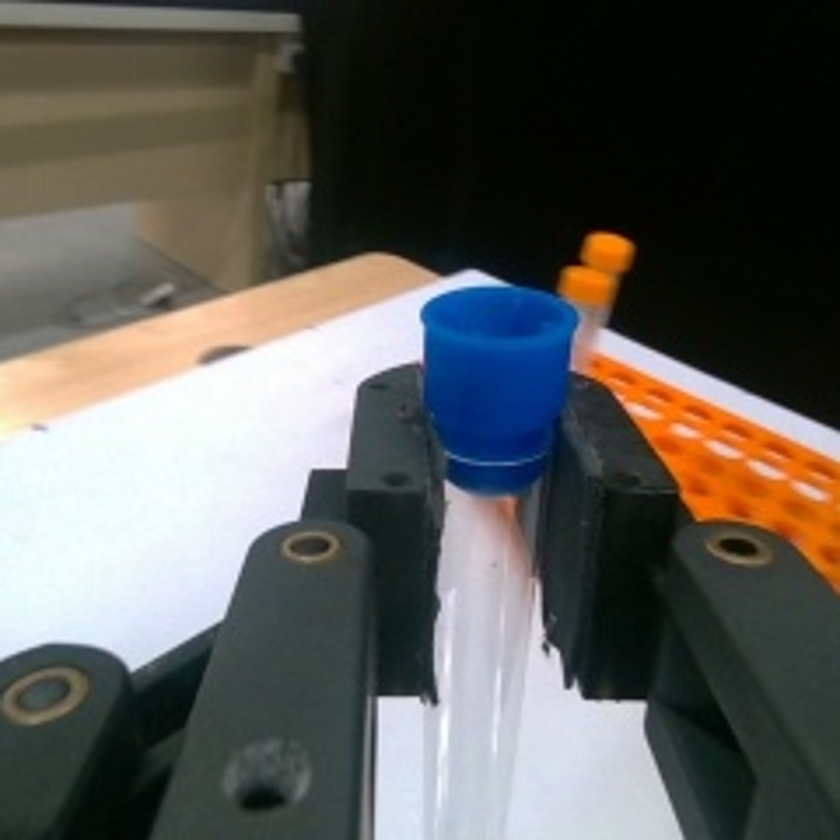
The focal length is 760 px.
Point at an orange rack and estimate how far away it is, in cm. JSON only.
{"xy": [750, 477], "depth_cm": 37.0}
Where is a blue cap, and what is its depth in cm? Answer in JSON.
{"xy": [505, 393], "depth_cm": 9.2}
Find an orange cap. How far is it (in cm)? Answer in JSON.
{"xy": [596, 288], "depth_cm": 33.2}
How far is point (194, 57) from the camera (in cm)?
160.9
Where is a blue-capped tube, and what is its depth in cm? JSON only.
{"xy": [477, 586], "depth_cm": 10.1}
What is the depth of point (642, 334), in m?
1.23
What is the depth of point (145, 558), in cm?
33.3
